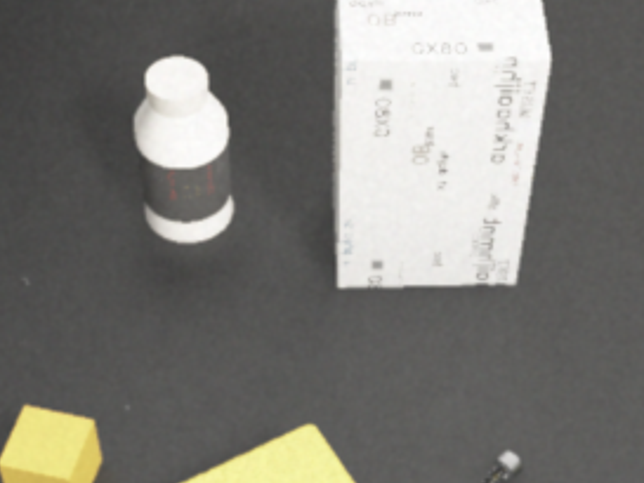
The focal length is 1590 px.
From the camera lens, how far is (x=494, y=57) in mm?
727

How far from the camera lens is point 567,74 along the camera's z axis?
0.956 meters

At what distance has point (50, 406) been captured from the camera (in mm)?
798

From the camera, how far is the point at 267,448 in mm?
733

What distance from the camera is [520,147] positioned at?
0.770m

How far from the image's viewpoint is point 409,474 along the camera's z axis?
0.771 metres

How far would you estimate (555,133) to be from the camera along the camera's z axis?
3.032 feet

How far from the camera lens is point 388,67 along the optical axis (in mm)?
729

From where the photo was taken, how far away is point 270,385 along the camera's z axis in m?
0.806
